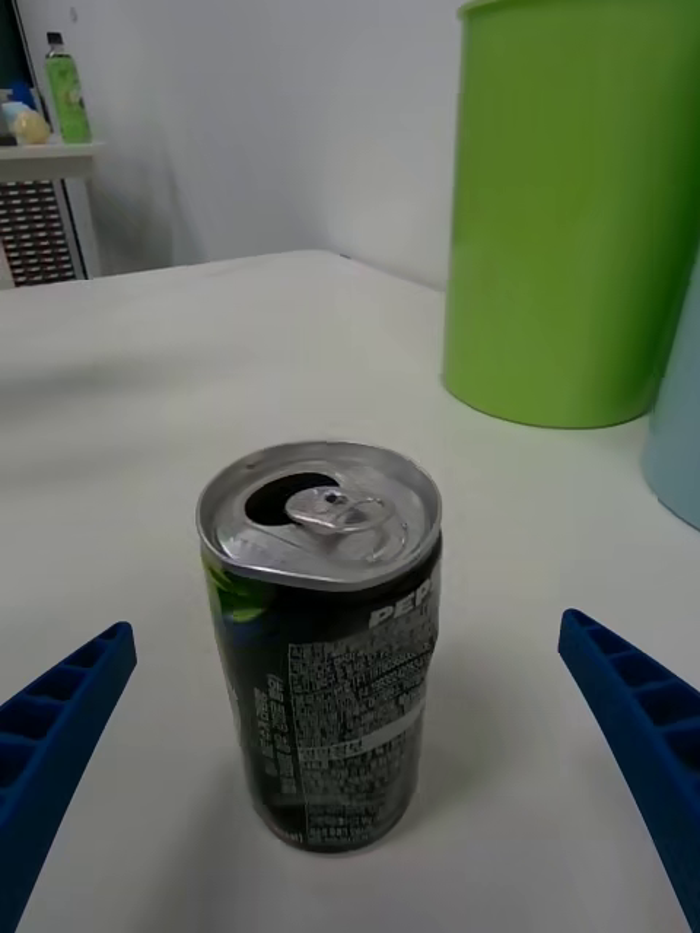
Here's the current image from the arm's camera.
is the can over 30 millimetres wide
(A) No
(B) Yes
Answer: (B)
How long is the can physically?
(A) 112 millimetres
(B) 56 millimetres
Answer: (A)
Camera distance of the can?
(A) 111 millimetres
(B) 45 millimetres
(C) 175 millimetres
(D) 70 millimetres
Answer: (A)
